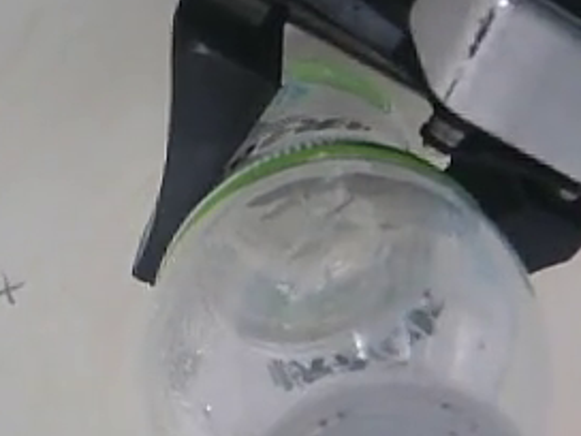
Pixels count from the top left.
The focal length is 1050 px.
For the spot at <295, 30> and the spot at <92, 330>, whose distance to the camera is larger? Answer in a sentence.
Seen from the camera, of the spot at <295, 30> and the spot at <92, 330> the further one is the spot at <92, 330>.
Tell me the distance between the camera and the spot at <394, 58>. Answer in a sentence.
From the viewpoint of this photo, the spot at <394, 58> is 223 mm away.
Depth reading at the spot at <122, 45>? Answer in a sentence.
From the look of it, the spot at <122, 45> is 313 mm from the camera.
